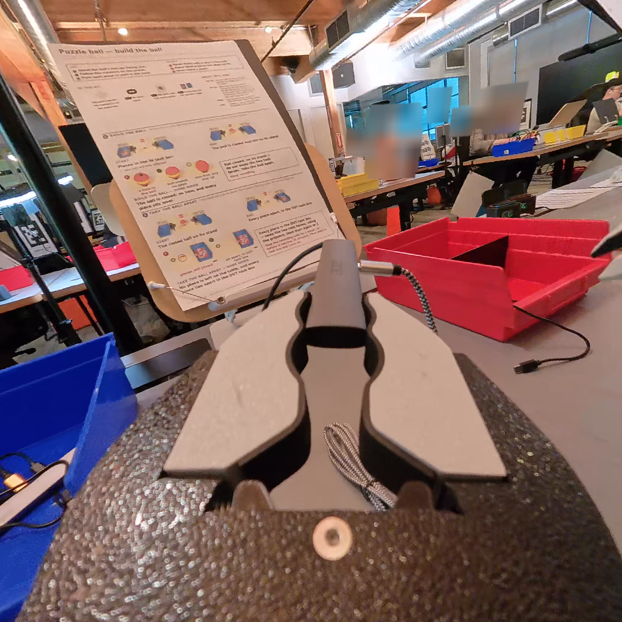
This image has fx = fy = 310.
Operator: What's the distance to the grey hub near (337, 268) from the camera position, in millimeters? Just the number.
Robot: 151
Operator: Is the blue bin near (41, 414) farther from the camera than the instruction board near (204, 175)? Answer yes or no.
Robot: No
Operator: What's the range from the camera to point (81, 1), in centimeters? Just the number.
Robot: 408.1
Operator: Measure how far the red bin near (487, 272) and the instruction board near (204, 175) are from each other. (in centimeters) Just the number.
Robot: 42.3
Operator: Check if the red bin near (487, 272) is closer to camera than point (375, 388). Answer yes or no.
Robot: No
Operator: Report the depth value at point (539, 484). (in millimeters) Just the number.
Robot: 56
